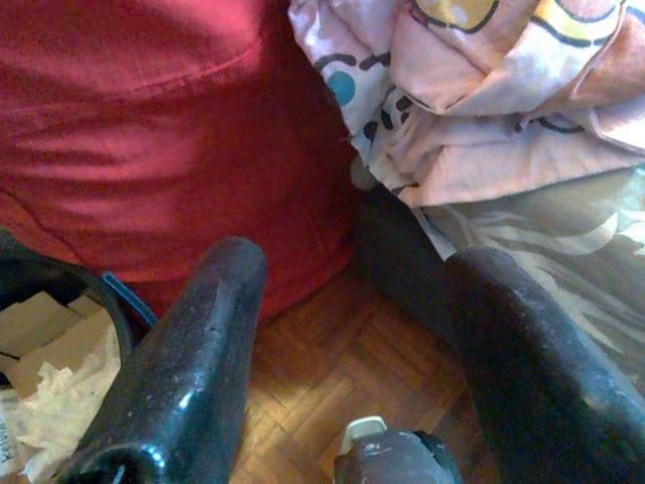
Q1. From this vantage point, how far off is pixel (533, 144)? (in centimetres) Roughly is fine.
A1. I'd estimate 29 cm.

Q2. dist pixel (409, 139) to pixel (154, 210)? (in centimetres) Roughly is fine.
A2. approx 24 cm

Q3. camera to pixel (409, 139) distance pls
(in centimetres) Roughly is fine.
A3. Looks like 33 cm.

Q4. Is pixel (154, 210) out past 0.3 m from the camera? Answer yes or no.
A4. yes

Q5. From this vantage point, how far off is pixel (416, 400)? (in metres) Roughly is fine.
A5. Roughly 0.60 m from the viewpoint.

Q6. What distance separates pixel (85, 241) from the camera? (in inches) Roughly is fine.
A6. The camera is 14 in from pixel (85, 241).

